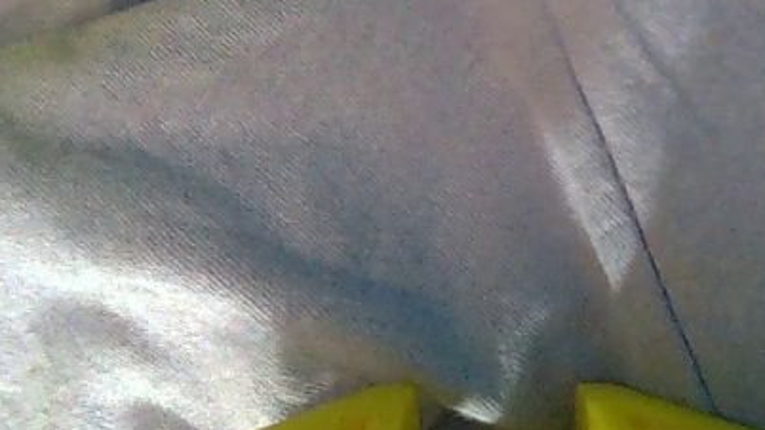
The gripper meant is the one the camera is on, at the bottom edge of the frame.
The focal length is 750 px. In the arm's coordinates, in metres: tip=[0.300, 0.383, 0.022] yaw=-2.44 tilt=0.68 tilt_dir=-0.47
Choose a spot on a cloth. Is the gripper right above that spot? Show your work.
Cloth: pixel (569, 31)
Going straight down, the gripper lands at: (497, 421)
Error right in the image ~ 0.013 m
Error up in the image ~ 0.047 m
Image right, in the arm's axes = (cos(yaw), sin(yaw)) = (cos(-2.44), sin(-2.44)) = (-0.764, -0.645)
Image up, in the arm's axes = (-sin(yaw), cos(yaw)) = (0.645, -0.764)
Move = error right * image right + error up * image up = 0.013 * (-0.764, -0.645) + 0.047 * (0.645, -0.764) = (0.020, -0.044) m
Target = tip + move = (0.300, 0.383) + (0.020, -0.044) = (0.320, 0.339) m
Distance to move = sqrt(0.020**2 + (-0.044)**2) = 0.048 m
Lined up (within 0.02 m)? 0.048 >= 0.02, so no
